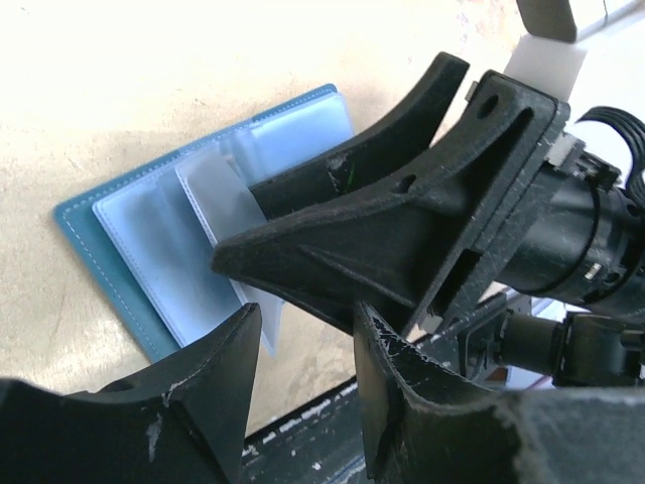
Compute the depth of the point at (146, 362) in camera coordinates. 0.180 meters
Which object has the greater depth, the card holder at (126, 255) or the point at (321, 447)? the point at (321, 447)
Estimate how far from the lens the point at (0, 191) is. 0.137 meters
